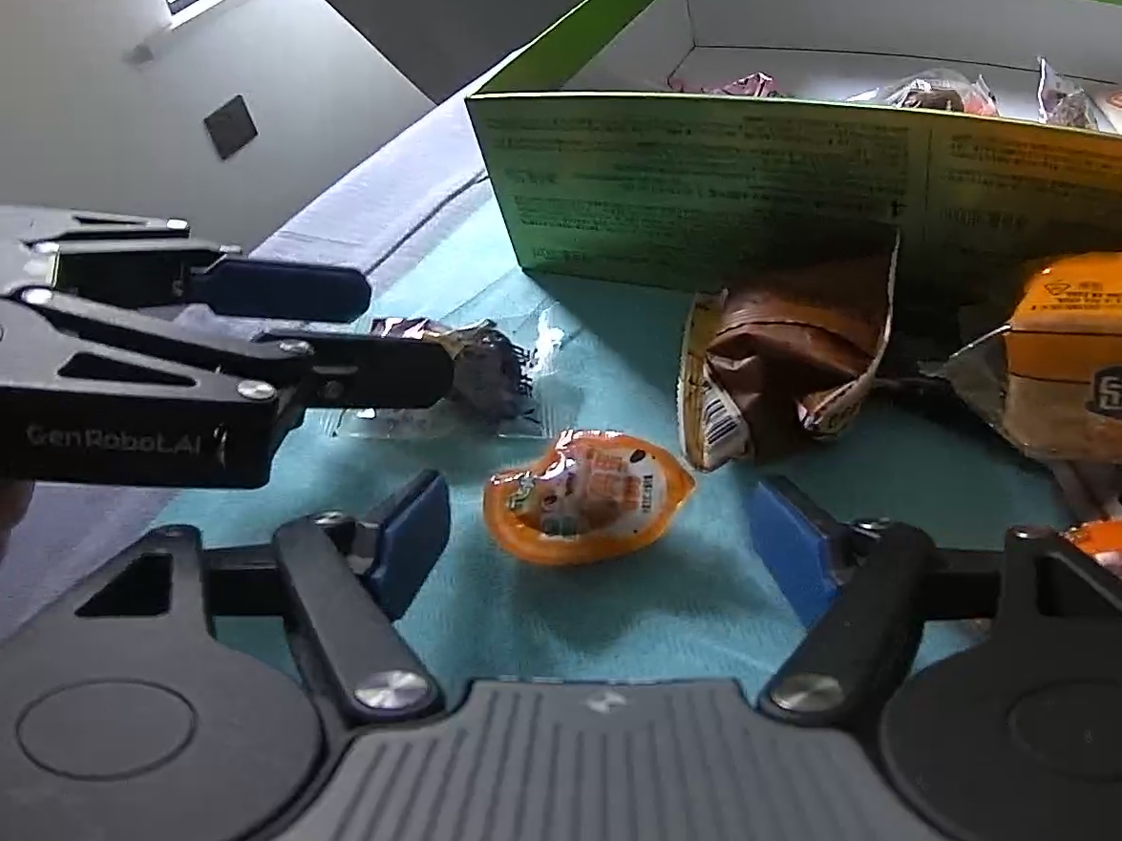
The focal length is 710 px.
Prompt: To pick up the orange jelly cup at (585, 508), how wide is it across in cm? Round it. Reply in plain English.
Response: roughly 3 cm

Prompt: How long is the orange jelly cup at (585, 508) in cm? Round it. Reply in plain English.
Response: About 5 cm.

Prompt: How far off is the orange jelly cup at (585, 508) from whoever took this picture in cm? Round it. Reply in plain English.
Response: Estimated at 14 cm.

